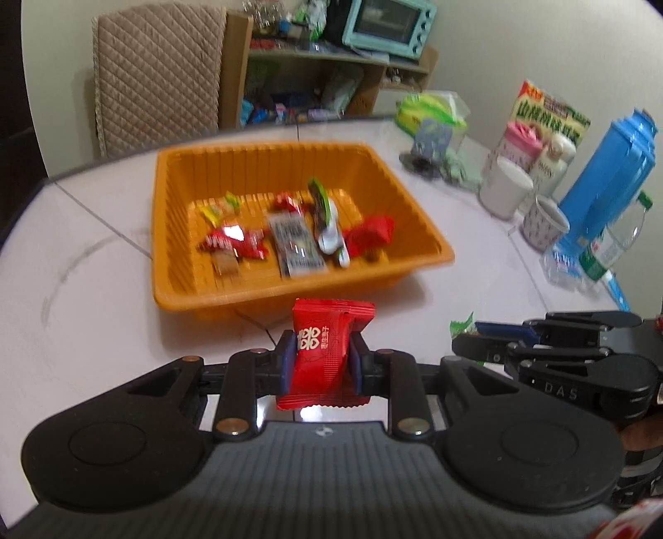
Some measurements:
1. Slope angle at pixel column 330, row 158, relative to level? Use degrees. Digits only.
74
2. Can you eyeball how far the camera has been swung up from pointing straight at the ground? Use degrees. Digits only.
41
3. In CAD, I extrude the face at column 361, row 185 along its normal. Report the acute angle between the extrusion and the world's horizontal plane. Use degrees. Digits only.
14
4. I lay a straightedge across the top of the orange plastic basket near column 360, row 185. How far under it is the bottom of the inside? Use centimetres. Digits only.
6.5
